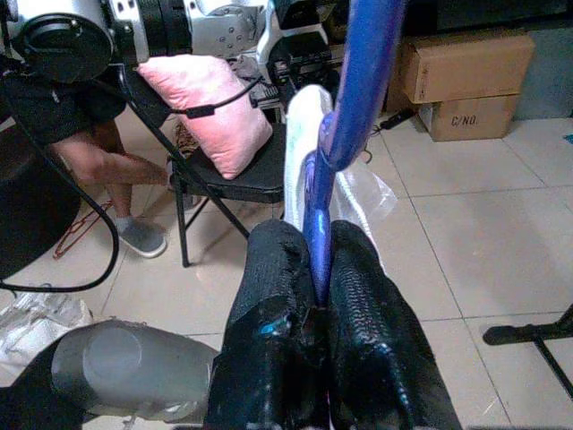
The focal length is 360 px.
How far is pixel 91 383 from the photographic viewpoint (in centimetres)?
30.5

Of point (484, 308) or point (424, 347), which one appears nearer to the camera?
point (424, 347)

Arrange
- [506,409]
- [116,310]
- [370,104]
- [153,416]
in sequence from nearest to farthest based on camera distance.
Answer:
[370,104] < [153,416] < [506,409] < [116,310]

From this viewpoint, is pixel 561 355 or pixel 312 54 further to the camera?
pixel 561 355

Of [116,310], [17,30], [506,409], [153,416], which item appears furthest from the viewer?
[116,310]

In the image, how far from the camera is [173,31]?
0.338 metres

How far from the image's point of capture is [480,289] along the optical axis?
103.4cm

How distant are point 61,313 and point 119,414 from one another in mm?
902

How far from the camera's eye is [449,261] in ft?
3.656

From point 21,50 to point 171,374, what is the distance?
316 millimetres

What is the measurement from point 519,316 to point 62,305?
4.363 feet

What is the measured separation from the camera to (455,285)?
3.469 ft

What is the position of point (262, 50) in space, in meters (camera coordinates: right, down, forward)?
(-0.022, -0.155, 0.344)

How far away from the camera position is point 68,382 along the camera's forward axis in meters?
0.303

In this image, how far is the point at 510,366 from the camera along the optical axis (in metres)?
0.900

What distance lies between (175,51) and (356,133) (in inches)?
13.65

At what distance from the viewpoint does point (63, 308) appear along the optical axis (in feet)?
3.570

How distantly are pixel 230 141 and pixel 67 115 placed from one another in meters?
0.439

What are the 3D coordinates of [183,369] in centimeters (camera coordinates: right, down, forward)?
(-10.7, 16.4, 37.4)

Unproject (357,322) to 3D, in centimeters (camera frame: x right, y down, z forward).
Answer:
(1.2, 1.8, 6.0)

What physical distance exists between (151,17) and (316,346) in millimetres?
356

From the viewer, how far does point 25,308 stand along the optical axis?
1.065m

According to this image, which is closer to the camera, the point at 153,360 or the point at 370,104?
the point at 370,104
